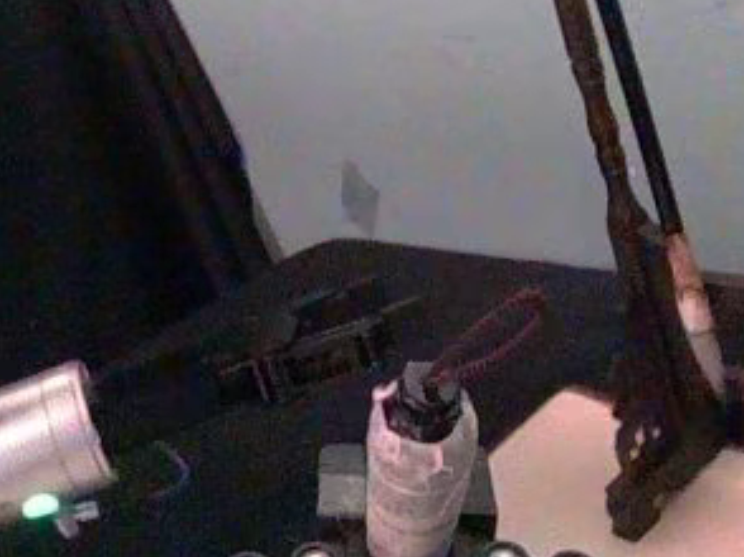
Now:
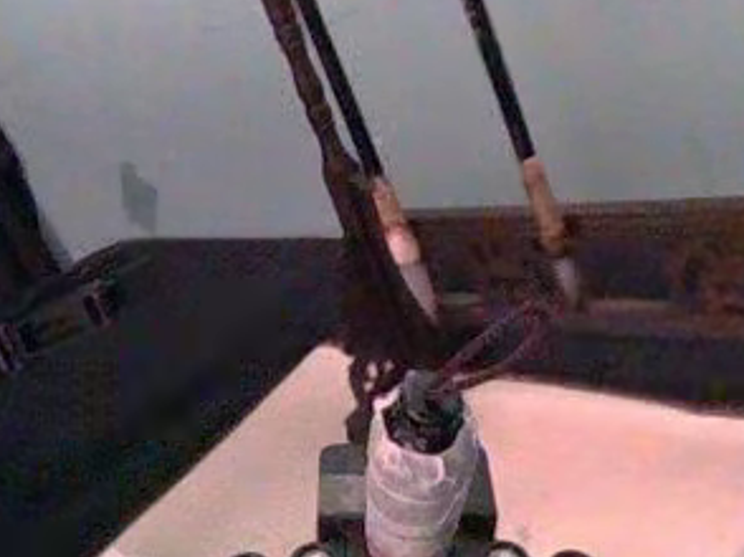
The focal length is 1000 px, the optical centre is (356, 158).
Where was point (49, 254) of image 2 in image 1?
[264, 249]
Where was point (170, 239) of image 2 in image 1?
[393, 245]
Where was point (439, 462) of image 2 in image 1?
moved
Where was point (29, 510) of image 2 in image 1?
[255, 522]
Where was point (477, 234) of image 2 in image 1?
out of view
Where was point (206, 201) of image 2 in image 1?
[432, 211]
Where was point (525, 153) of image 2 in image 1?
out of view
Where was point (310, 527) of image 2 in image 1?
out of view
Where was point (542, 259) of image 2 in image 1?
out of view
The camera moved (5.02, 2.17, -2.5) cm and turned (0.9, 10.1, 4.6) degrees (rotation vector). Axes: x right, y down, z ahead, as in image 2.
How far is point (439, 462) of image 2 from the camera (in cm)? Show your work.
Match in image 1: it moved, so can't triangulate
Depth by eye ≈ 12.9 cm
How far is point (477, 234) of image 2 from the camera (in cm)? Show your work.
Match in image 1: out of view, so can't triangulate
Depth by eye ≈ 43.9 cm
